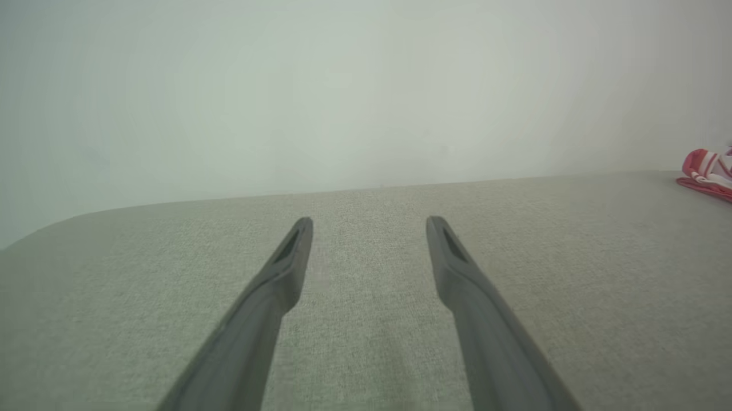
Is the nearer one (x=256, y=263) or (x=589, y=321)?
(x=589, y=321)

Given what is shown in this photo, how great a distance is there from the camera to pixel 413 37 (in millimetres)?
432

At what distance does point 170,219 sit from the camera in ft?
0.98

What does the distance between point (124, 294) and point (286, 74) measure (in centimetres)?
36.6

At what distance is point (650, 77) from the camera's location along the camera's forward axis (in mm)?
531

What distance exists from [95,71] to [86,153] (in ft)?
0.44

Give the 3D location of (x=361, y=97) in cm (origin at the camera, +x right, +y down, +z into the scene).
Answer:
(-0.9, -20.1, 46.1)

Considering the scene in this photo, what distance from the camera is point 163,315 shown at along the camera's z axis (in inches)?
7.13

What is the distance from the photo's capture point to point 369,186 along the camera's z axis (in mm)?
540

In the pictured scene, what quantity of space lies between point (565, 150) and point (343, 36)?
0.50m

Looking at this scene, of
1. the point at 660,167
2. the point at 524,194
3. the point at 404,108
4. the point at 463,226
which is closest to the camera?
the point at 463,226

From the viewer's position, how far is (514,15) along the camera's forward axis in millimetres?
439

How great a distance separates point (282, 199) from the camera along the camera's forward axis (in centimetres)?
33.3

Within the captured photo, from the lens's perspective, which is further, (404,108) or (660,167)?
(660,167)

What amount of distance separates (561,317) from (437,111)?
1.340 feet

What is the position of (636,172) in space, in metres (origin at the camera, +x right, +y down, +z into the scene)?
(0.441, -0.073, 0.433)

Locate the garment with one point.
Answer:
[707,178]

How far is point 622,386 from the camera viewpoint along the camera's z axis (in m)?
0.14
